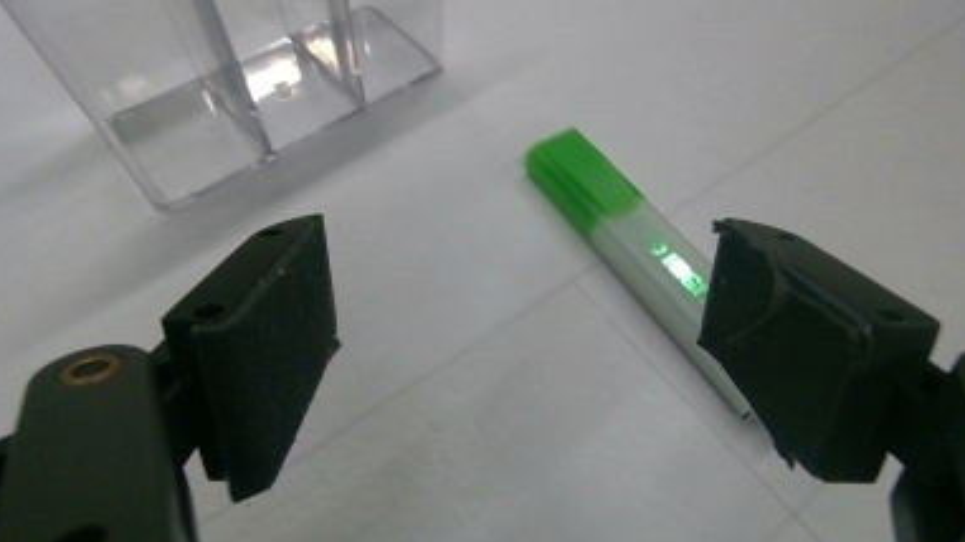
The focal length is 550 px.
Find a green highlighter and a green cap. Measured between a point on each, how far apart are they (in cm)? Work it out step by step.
Green highlighter: at (657, 262), depth: about 17.2 cm
Green cap: at (583, 183), depth: about 18.6 cm
Offset in the image plane: about 3.4 cm
Depth offset = 18.6 - 17.2 = 1.4 cm
Straight-line distance = sqrt(offset in the image plane^2 + depth offset^2) = sqrt(3.4^2 + 1.4^2) = 3.7 cm
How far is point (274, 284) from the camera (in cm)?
8.5
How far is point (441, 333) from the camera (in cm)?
17.2
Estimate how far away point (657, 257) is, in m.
0.173
